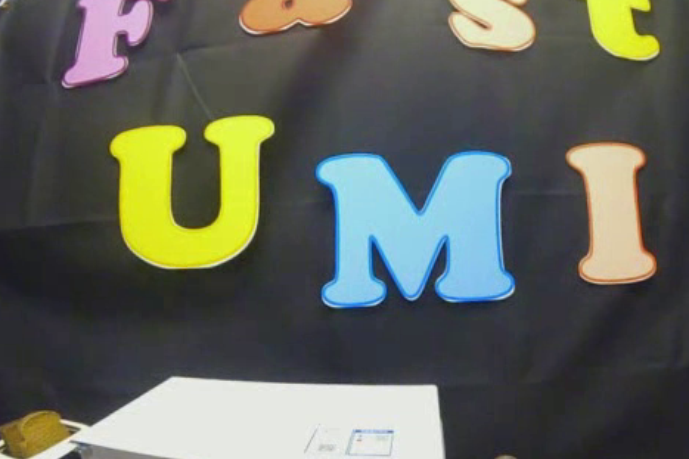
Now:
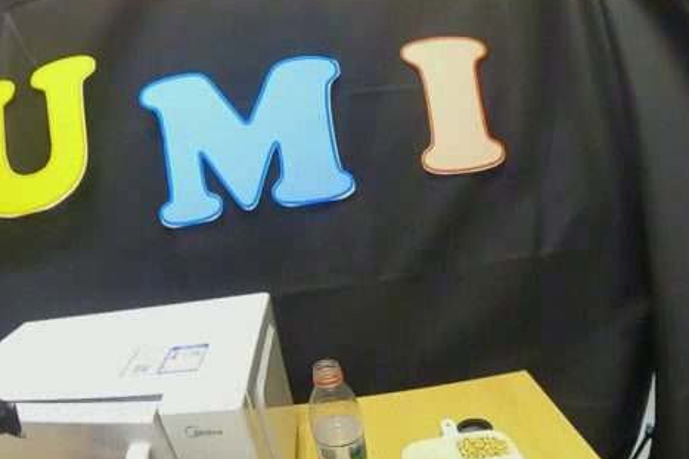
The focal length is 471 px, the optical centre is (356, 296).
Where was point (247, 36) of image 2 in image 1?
[422, 121]
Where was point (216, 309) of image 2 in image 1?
[388, 395]
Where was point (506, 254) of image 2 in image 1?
[647, 361]
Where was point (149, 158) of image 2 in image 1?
[319, 233]
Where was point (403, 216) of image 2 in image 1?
[555, 321]
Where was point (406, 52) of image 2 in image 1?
[571, 156]
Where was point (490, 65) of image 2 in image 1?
[647, 175]
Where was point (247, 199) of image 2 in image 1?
[410, 290]
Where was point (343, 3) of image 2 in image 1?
[513, 98]
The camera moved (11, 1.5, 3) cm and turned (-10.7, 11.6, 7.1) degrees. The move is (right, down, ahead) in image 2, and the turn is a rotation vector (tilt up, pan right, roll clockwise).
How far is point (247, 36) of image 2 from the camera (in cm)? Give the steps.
In image 1: (422, 121)
Lens distortion: too large to triangulate
Estimated depth ≈ 68.8 cm
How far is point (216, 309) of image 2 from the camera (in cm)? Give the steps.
In image 1: (388, 395)
Lens distortion: too large to triangulate
Estimated depth ≈ 61.8 cm
